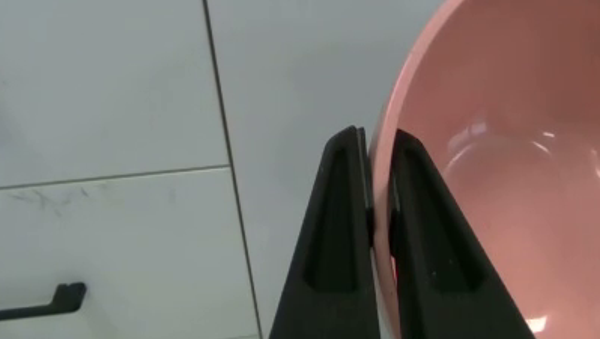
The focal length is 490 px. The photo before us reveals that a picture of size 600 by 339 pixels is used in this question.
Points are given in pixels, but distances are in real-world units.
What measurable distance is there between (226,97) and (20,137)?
132mm

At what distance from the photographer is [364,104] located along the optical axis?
0.327 metres

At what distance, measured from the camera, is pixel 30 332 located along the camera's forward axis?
0.441 meters

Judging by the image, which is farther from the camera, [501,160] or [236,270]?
[236,270]

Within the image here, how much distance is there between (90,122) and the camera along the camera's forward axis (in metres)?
0.320

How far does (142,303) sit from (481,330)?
40.5 cm

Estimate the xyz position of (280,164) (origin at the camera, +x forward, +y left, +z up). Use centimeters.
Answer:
(35.1, 1.3, 0.3)

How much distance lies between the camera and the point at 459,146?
160 mm

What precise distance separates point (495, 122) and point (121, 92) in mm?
230

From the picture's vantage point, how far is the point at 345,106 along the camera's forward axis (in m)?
0.326

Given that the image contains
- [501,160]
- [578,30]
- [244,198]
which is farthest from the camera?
[244,198]

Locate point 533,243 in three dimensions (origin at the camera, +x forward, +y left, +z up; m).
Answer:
(0.164, -0.081, -0.026)

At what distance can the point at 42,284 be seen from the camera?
0.405 meters

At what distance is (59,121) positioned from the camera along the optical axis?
31.7 centimetres

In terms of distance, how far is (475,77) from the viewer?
0.474 feet

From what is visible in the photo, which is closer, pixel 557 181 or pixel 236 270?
pixel 557 181

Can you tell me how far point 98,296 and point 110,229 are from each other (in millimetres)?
80

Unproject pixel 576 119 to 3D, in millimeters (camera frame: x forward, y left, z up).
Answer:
(159, -94, 17)

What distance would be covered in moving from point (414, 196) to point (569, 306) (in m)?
0.102

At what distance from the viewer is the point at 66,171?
341mm

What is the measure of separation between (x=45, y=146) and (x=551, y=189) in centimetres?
29.9

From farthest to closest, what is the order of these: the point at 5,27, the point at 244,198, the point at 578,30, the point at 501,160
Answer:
the point at 244,198
the point at 5,27
the point at 501,160
the point at 578,30
